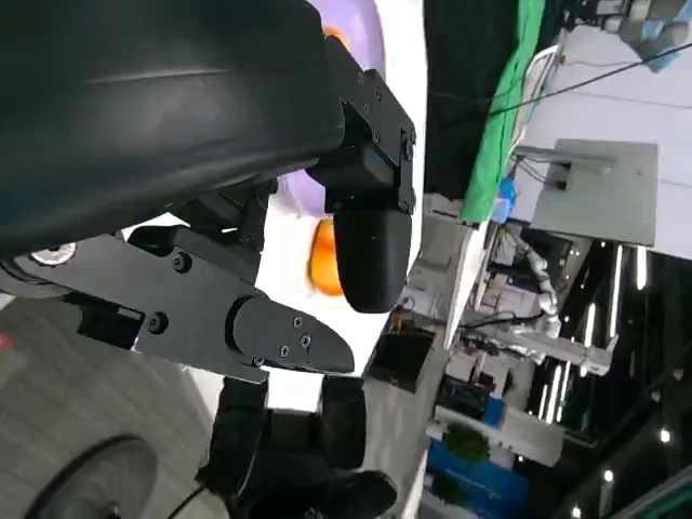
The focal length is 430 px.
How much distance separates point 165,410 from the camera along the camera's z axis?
119.6cm

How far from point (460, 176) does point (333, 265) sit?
2.284 ft

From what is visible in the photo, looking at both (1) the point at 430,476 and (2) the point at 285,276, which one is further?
(1) the point at 430,476

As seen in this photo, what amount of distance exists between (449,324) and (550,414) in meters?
4.17

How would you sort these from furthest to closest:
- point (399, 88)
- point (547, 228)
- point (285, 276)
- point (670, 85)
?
point (670, 85)
point (547, 228)
point (399, 88)
point (285, 276)

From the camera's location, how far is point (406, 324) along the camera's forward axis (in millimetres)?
3146

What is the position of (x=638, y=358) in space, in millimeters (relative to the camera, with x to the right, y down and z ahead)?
(2947, 1005, 4331)

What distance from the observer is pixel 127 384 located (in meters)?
1.04

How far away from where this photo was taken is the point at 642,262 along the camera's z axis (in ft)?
14.81

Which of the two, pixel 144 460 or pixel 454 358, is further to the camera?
pixel 454 358

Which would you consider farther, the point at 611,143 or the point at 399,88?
the point at 611,143

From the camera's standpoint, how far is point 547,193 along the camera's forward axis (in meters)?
1.51

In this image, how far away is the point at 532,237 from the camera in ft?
9.04

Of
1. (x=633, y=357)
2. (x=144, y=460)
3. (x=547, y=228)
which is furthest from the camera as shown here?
(x=633, y=357)

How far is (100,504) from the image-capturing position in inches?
40.13

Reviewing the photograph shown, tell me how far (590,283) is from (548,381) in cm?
128.8

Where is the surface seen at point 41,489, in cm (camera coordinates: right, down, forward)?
(-65.9, 48.7, 89.4)

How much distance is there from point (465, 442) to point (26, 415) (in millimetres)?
4965

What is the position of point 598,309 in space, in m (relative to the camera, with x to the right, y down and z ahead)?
(2.859, 0.566, 4.901)

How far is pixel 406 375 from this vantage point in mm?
3009

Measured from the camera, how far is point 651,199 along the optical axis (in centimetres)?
139.8

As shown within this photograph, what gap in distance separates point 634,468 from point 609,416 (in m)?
0.87

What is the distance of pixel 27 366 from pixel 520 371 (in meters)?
5.20
